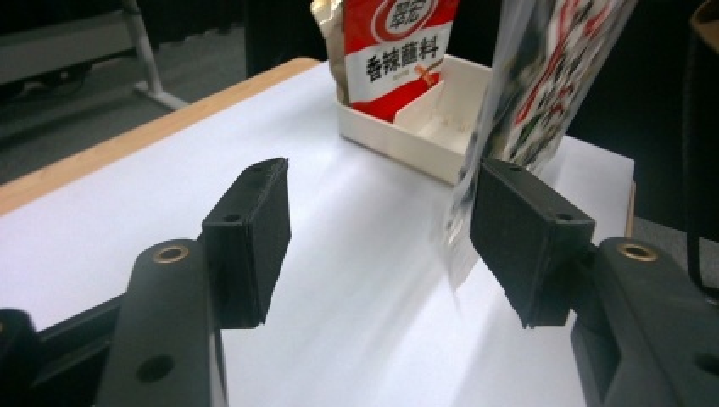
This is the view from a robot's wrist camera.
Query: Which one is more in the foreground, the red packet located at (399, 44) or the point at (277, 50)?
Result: red packet located at (399, 44)
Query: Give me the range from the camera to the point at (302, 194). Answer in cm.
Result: 39.5
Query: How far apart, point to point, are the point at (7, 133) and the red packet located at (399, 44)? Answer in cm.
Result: 180.9
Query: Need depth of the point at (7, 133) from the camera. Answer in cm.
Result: 147.7
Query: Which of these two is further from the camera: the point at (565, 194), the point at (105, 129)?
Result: point at (105, 129)
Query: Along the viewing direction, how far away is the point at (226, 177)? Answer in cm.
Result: 40.3
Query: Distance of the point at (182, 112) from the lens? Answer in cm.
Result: 52.7
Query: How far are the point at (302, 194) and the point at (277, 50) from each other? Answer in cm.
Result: 123.0
